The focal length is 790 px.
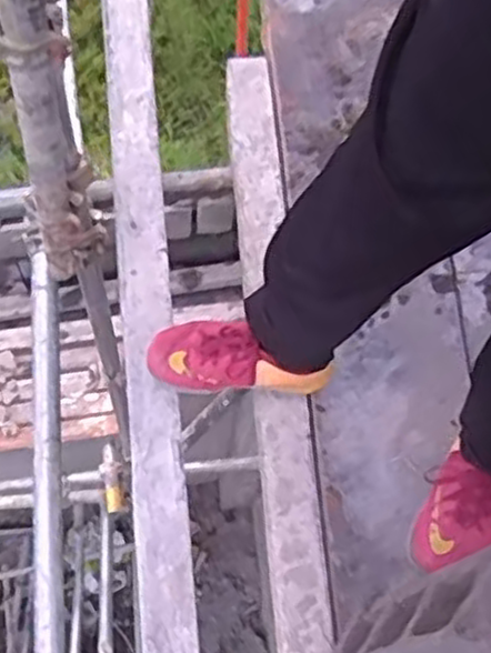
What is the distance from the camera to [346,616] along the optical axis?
3.770 ft

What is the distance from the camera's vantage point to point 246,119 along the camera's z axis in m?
1.49

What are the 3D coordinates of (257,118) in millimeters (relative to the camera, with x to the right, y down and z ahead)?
(15, -365, 1488)

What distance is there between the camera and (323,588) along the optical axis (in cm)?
115.9

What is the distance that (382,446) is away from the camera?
128.4cm

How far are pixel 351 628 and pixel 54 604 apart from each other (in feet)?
1.52

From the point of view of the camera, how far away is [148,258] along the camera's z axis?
4.354ft

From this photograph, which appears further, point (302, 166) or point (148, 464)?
point (302, 166)

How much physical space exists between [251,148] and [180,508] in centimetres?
66.1

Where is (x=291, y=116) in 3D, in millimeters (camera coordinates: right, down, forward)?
(77, -372, 1509)

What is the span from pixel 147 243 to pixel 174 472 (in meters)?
0.40

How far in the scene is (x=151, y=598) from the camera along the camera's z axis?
1104 mm

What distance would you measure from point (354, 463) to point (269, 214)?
0.45 metres

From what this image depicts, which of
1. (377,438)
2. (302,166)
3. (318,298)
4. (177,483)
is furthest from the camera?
(302,166)

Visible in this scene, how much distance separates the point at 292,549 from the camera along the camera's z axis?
117.0 centimetres

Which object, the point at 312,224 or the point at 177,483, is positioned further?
the point at 177,483

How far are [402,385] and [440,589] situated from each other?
1.583 ft

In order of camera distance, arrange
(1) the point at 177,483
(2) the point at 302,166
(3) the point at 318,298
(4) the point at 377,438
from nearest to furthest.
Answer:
(3) the point at 318,298, (1) the point at 177,483, (4) the point at 377,438, (2) the point at 302,166

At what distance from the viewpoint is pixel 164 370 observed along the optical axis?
3.985ft

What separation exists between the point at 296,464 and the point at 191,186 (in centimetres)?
56.0

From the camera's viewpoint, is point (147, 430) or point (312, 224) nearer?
point (312, 224)

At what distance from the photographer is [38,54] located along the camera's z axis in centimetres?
88.2

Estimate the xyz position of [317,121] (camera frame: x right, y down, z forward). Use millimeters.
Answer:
(123, -361, 1512)
